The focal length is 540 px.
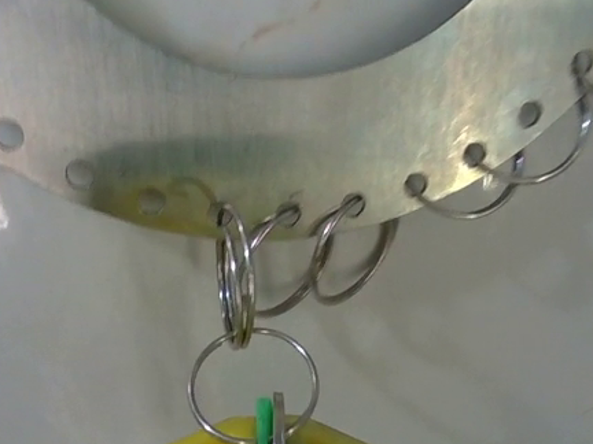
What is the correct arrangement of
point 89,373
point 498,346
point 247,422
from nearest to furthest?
point 247,422, point 89,373, point 498,346

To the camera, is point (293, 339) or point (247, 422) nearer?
point (247, 422)

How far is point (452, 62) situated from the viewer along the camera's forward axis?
3.70 inches

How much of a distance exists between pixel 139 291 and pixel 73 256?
1.4 cm

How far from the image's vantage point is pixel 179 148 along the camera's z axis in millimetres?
88

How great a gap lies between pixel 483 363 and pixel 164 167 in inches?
3.46

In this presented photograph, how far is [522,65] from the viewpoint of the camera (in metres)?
0.097

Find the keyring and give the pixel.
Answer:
[247,278]

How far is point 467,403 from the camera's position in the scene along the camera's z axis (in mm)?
132

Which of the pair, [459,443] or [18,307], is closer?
[18,307]

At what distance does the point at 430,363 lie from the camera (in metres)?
0.124

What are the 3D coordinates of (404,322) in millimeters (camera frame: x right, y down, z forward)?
(23, 22, 118)

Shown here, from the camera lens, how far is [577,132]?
10.8 cm

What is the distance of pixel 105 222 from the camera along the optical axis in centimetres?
9.5

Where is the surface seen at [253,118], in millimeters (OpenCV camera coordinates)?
(-7, -17, 89)

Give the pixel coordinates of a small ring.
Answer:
(253, 389)

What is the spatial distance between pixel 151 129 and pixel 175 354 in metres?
0.047

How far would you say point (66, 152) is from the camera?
0.087 m
